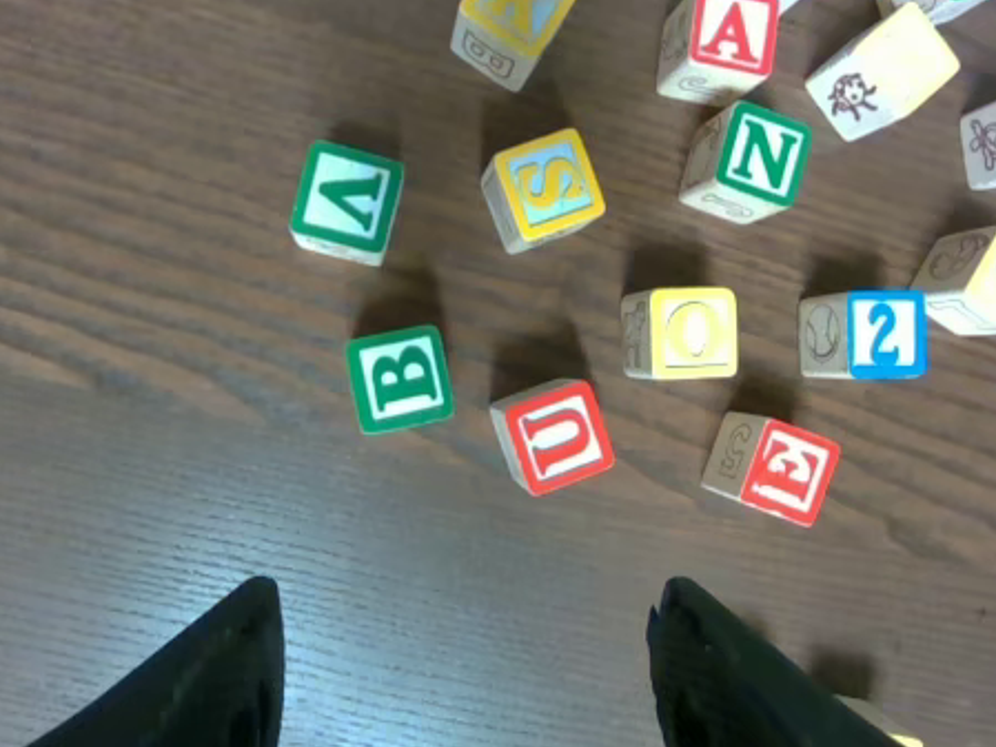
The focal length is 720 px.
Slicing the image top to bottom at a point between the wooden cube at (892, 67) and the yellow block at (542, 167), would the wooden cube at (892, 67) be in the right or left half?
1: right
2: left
1
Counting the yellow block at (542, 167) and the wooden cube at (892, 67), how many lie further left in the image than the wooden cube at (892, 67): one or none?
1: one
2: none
1
